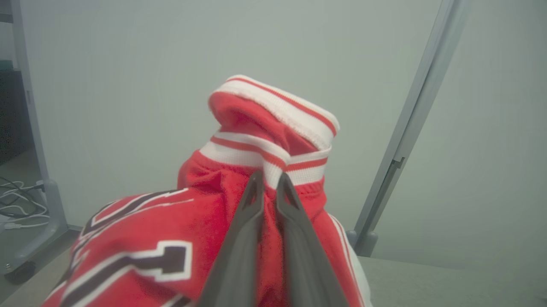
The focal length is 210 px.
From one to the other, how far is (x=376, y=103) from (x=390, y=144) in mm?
123

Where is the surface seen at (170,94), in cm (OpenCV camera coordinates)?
(-25.5, -16.8, 51.8)

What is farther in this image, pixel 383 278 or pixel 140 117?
pixel 140 117

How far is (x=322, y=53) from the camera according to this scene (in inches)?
19.00

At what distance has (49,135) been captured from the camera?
561 millimetres

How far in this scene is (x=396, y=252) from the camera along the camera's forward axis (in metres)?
0.704

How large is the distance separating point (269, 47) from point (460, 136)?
21.88 inches

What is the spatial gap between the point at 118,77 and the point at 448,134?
86.5cm

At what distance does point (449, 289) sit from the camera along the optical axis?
1.071 feet

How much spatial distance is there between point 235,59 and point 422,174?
0.598 metres

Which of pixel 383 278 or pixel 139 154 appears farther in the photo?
pixel 139 154

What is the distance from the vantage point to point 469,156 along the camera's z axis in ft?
1.864

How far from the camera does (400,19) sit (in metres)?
0.453

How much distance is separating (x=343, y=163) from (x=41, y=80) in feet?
2.712

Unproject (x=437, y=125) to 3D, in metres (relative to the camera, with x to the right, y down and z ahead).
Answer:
(0.436, -0.096, 0.545)

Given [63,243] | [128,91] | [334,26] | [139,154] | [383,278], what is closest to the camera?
[383,278]

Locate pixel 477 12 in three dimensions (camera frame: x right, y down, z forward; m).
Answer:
(0.457, -0.338, 0.439)

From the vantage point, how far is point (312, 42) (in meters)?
0.475

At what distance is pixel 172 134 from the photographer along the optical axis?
55.4 cm

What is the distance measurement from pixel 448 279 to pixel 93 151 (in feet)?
2.873

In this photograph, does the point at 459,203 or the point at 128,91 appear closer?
the point at 128,91

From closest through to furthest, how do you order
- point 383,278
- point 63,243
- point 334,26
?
point 383,278 < point 334,26 < point 63,243

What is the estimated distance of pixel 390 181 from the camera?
613 millimetres
